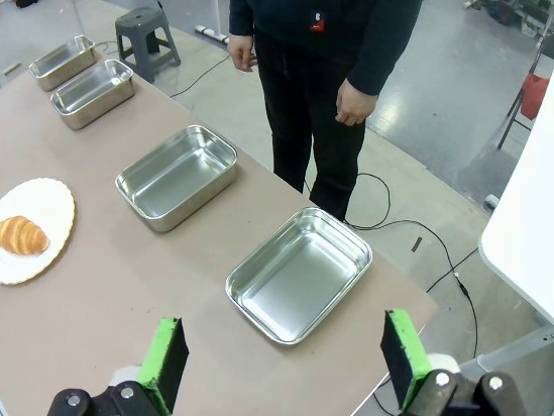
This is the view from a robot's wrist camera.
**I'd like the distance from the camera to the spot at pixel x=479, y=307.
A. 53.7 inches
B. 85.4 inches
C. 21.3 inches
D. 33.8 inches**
A. 53.7 inches

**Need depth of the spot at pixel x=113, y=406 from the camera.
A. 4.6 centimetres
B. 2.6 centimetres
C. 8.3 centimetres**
C. 8.3 centimetres

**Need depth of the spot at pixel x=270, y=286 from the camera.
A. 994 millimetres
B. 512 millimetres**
B. 512 millimetres

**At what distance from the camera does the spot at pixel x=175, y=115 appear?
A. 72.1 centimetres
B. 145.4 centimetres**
A. 72.1 centimetres

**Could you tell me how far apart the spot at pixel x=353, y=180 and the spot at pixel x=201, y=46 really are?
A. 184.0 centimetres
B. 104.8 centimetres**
A. 184.0 centimetres

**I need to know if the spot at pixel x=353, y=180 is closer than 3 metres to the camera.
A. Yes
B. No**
A. Yes

